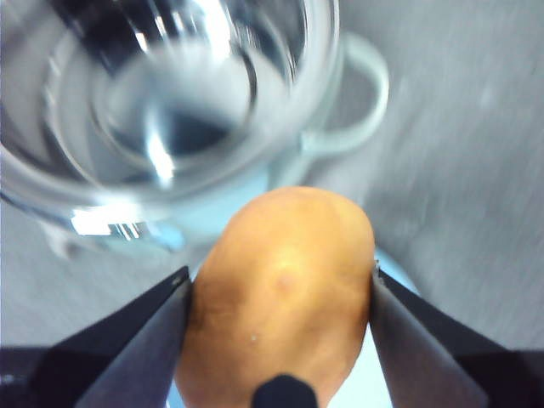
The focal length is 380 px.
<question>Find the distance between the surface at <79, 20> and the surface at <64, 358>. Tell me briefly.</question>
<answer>~0.29 m</answer>
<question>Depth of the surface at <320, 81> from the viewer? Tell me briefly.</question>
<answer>The camera is 0.20 m from the surface at <320, 81>.</answer>
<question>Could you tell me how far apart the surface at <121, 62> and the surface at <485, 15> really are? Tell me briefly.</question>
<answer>It comes to 0.32 m.</answer>
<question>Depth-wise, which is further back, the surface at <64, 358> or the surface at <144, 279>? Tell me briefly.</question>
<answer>The farther one is the surface at <144, 279>.</answer>
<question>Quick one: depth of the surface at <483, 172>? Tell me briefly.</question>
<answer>It's about 0.33 m away.</answer>
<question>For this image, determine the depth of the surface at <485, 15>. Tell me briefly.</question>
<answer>Around 0.35 m.</answer>
